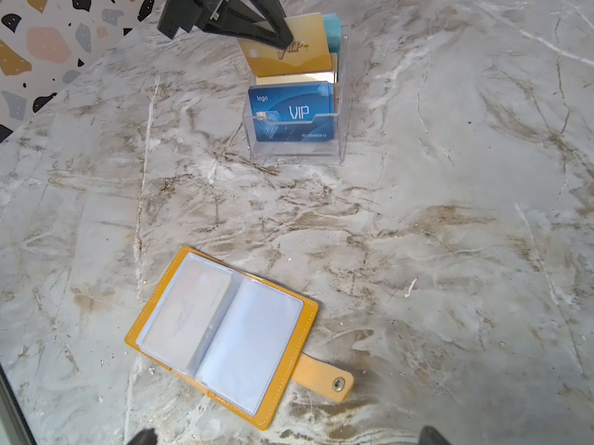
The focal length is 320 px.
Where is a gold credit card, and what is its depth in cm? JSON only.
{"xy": [304, 58], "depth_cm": 31.4}
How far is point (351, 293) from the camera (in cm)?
27.9
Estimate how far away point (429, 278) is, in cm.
26.9
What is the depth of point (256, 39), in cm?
29.0
